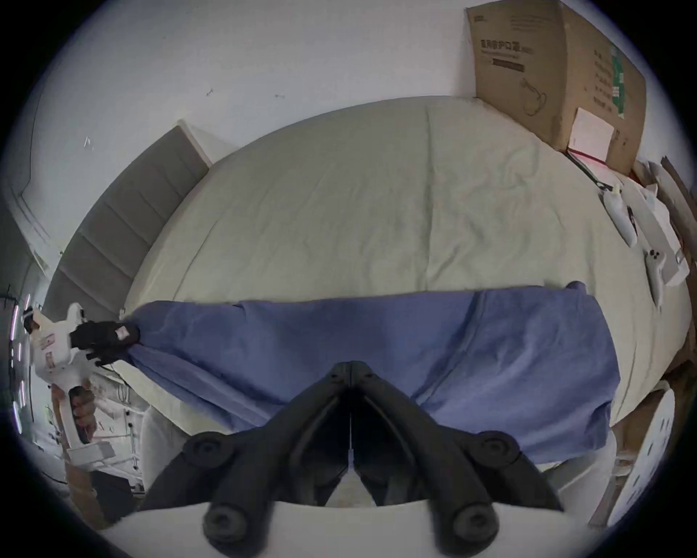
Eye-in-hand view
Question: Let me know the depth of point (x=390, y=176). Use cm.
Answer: Roughly 32.7 cm from the viewpoint.

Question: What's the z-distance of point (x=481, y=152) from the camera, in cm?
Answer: The depth is 31.5 cm.

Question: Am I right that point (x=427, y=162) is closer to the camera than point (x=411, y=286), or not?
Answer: No.

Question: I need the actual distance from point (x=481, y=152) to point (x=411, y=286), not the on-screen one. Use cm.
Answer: Somewhere around 35.5 cm.

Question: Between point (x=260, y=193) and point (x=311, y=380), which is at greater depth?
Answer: That's point (x=260, y=193).

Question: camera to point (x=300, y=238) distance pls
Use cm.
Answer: Close to 30.3 cm.

